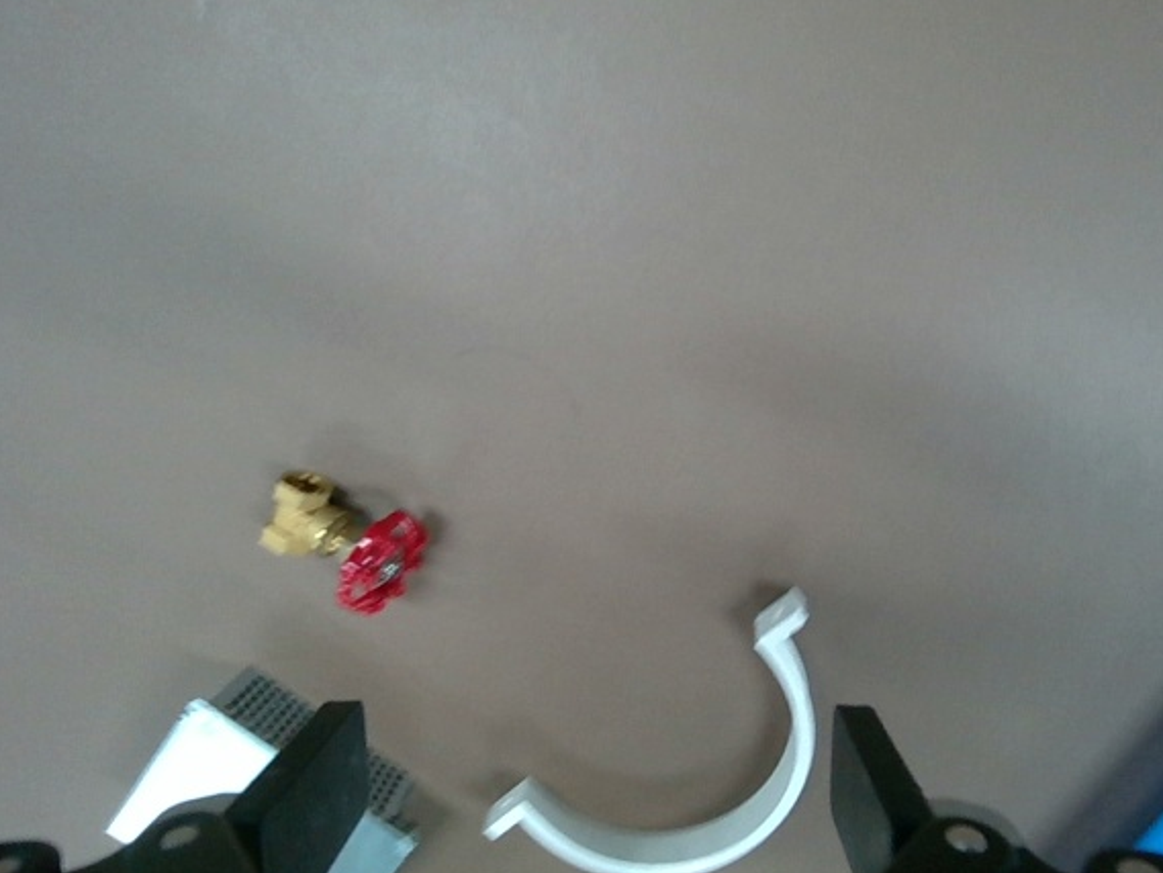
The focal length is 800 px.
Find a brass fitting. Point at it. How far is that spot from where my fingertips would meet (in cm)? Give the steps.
Where the fingertips would meet: at (598, 748), depth ~ 16.4 cm
Brass fitting: at (311, 526), depth ~ 36.6 cm
Ahead = object depth - fingertip depth = 36.6 - 16.4 = 20.2 cm
Right of the fingertips ~ -14.6 cm
Down from the fingertips ~ -2.6 cm
Straight-line distance = sqrt(ahead**2 + right**2 + down**2) = sqrt(20.2**2 + (-14.6)**2 + (-2.6)**2) = 25.1 cm
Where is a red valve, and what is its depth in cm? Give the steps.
Location: (385, 557)
Edge pixels: (353, 610), (412, 516)
Span in pixels = sqrt((412 - 353)**2 + (610 - 516)**2) = 111 px
Actual span ~ 4.9 cm
Depth = focal length * actual span / span in pixels = 800 * 4.9 / 111 = 35.3 cm
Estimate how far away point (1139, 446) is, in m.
0.357
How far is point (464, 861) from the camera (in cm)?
43.5
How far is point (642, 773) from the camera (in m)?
0.414
